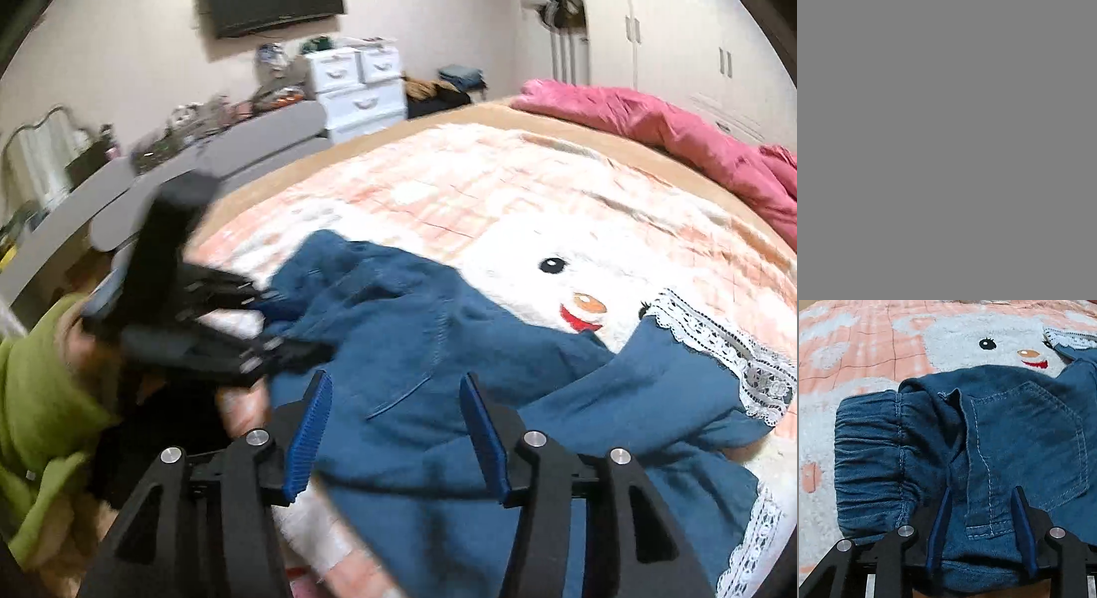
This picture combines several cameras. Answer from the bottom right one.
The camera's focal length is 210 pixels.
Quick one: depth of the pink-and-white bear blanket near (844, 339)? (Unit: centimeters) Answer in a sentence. Seen from the camera, the pink-and-white bear blanket near (844, 339) lies at a depth of 26.4cm.
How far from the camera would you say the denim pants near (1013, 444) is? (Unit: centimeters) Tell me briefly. The camera depth at the denim pants near (1013, 444) is 13.3cm.
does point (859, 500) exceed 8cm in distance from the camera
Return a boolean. true
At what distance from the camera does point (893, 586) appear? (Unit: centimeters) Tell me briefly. From the viewpoint of this photo, point (893, 586) is 5.2cm away.
